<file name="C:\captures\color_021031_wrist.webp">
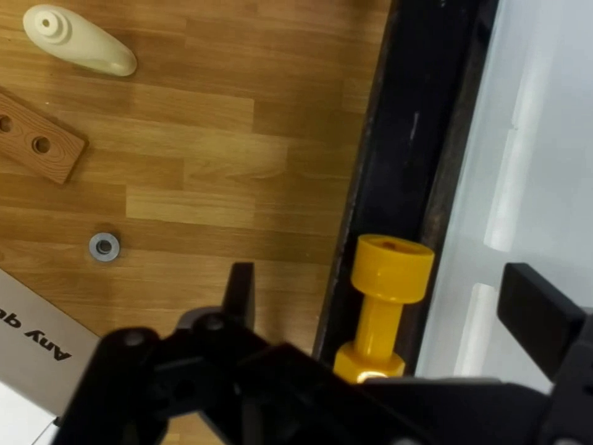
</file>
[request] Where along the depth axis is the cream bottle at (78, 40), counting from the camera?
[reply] 286 mm
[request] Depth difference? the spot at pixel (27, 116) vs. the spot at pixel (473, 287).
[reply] 158 mm
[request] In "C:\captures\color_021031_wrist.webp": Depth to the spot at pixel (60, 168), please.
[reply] 367 mm
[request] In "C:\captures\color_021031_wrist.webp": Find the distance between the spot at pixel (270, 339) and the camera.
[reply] 429 mm
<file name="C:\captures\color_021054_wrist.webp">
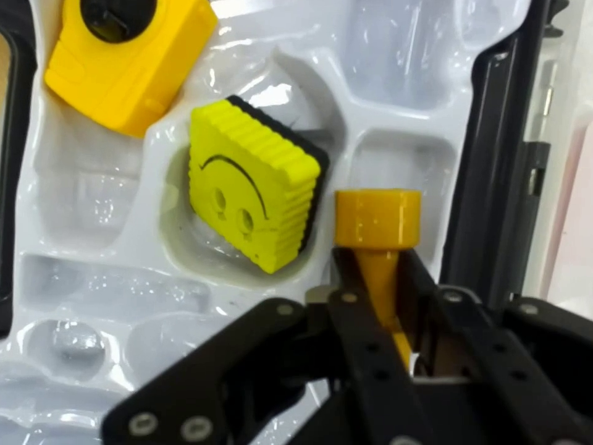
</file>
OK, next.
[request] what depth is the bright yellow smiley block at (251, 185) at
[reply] 153 mm
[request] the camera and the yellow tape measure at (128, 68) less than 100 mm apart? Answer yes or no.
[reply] no
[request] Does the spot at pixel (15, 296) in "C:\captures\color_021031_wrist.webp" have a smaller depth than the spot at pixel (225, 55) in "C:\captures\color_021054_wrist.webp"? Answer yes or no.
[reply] no
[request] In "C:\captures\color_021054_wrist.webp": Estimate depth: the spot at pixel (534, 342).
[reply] 116 mm
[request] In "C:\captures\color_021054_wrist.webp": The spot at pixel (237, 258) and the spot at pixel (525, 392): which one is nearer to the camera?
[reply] the spot at pixel (525, 392)
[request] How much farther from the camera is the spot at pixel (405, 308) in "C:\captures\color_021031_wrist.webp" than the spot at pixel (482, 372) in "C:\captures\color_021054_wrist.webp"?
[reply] 112 mm
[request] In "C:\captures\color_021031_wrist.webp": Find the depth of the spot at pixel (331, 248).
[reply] 420 mm
